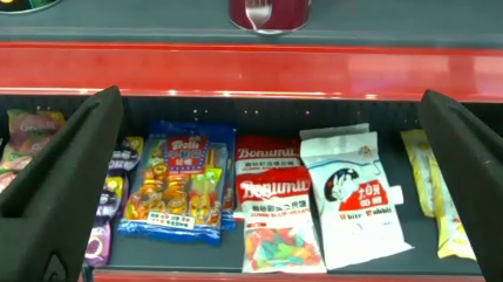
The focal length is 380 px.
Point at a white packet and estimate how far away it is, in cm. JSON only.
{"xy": [364, 235], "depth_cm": 59.5}
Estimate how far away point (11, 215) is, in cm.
7.5
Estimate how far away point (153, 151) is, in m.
0.69
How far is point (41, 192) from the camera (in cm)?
8.0
